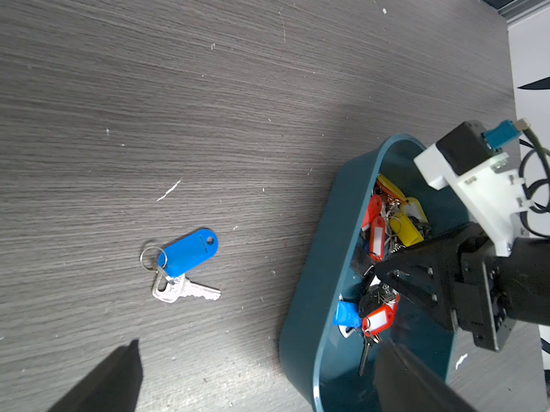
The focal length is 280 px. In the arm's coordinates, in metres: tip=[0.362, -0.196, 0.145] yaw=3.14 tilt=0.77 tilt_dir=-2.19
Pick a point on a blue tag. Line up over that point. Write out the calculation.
Blue tag: pixel (193, 250)
Going straight down, the gripper lands at: (169, 301)
Offset right in the picture ≈ 0.017 m
Offset up in the picture ≈ 0.035 m
Picture right, in the arm's axes = (cos(yaw), sin(yaw)) = (cos(3.14), sin(3.14)) = (-1.000, 0.002)
Picture up, in the arm's axes = (-sin(yaw), cos(yaw)) = (-0.002, -1.000)
Move = offset right × picture right + offset up × picture up = 0.017 × (-1.000, 0.002) + 0.035 × (-0.002, -1.000) = (-0.017, -0.035) m
New position = tip + move = (0.362, -0.196) + (-0.017, -0.035) = (0.345, -0.231) m
Distance to move = √((-0.017)² + (-0.035)²) = 0.039 m
Already lined up (within 0.02 m)? 0.039 ≥ 0.02, so no
